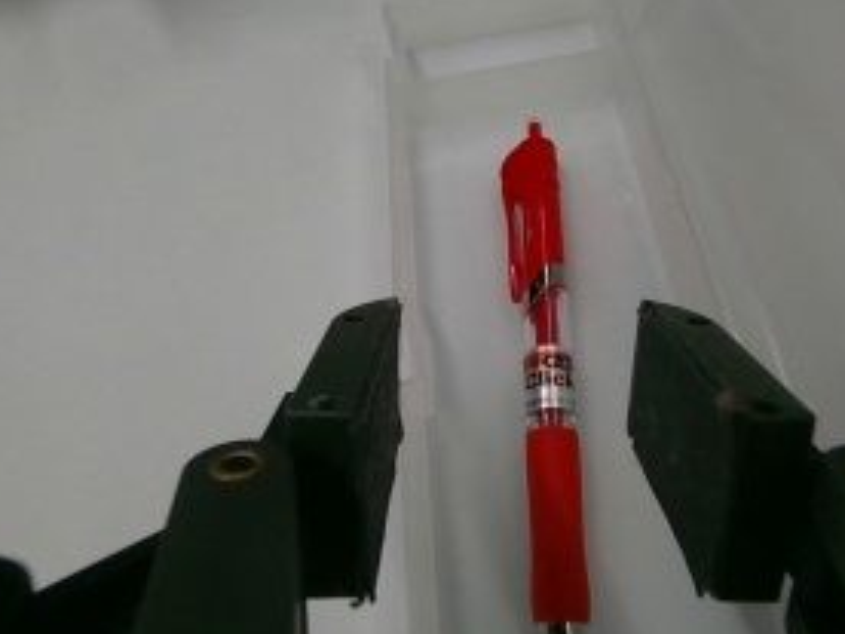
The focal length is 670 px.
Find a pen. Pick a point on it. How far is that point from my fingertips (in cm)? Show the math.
Where the fingertips would meet: at (504, 341), depth ≈ 11.2 cm
Pen: at (531, 188), depth ≈ 18.0 cm
Ahead = object depth − fingertip depth = 18.0 − 11.2 = 6.8 cm
Right of the fingertips ≈ 1.2 cm
Down from the fingertips ≈ -3.7 cm
Straight-line distance = √(ahead² + right² + down²) = √(6.8² + 1.2² + (-3.7)²) = 7.8 cm
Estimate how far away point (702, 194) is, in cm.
18.4
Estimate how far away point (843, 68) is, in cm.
20.0
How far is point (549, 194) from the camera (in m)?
0.18
